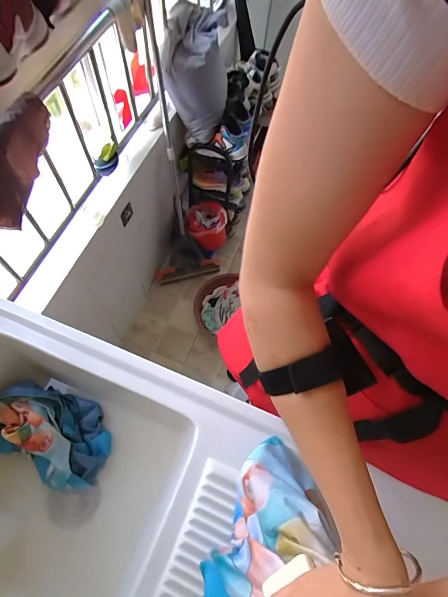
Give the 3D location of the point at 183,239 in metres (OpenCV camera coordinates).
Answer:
(-0.195, -0.269, 1.603)

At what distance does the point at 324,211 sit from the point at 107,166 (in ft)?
3.00

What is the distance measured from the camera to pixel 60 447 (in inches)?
24.07

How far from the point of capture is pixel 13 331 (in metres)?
0.61

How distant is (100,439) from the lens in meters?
0.67

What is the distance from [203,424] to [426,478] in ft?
1.09

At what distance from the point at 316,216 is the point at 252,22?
5.822 ft

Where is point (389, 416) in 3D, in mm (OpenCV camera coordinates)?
(171, 124, 356)

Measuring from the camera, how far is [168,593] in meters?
0.45

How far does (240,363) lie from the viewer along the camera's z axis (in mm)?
666

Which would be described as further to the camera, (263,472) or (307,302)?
(263,472)

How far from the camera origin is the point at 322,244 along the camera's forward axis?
0.816 ft

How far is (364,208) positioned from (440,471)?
0.43 metres

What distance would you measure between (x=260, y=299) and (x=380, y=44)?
158 millimetres

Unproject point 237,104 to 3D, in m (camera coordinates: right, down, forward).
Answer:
(0.047, -0.738, 1.371)

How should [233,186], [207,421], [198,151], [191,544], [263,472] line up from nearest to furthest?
[263,472] → [191,544] → [207,421] → [198,151] → [233,186]

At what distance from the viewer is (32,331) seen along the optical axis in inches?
24.10

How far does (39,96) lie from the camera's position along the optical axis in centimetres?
70.4

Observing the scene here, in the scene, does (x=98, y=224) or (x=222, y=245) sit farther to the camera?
(x=222, y=245)

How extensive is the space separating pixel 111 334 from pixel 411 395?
1389mm

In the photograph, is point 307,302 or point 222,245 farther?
point 222,245

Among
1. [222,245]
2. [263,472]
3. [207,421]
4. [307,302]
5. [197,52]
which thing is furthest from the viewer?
[222,245]

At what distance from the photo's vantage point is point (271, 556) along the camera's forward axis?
12.76 inches
